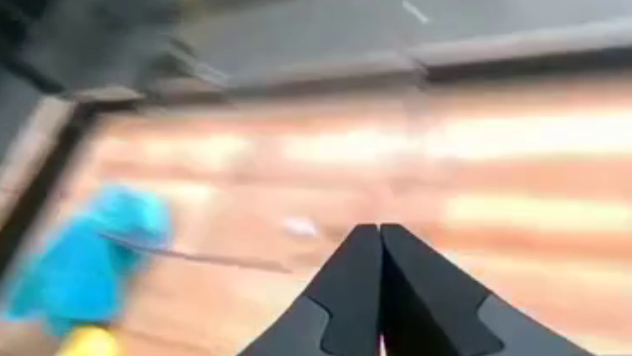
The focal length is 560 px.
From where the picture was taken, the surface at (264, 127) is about 56.1 cm away.
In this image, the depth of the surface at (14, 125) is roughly 296.7 cm.
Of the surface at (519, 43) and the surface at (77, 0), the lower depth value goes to the surface at (519, 43).
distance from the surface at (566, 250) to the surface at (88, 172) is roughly 57.5 cm
